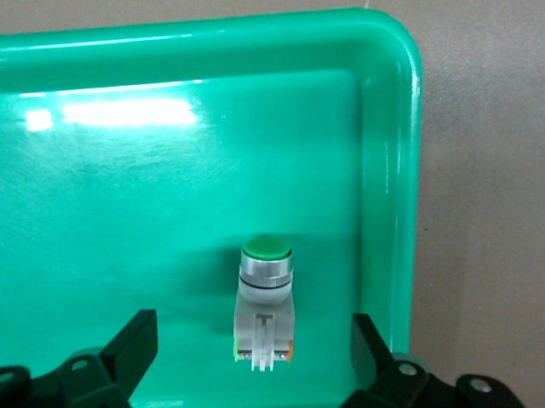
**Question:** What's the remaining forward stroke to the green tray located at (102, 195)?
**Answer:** 2.1cm

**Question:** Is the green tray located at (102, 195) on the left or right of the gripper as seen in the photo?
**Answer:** left

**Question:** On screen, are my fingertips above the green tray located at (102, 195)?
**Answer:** no

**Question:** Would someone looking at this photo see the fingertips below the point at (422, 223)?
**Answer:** yes

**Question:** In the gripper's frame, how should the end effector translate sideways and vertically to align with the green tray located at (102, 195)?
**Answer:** 8.4cm to the left, 6.7cm up

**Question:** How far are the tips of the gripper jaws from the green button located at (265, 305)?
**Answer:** 1.5cm

